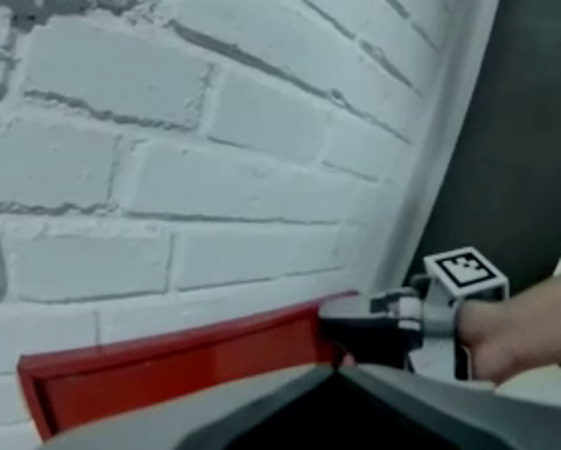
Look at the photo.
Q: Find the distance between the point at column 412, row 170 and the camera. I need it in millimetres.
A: 399 millimetres
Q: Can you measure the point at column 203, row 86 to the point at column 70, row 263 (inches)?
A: 5.9 inches
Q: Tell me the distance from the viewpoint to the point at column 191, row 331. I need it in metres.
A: 0.268 metres
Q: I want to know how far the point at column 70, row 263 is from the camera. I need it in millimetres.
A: 184 millimetres
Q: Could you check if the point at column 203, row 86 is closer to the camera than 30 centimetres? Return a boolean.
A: True
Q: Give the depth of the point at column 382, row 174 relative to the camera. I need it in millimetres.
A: 363 millimetres
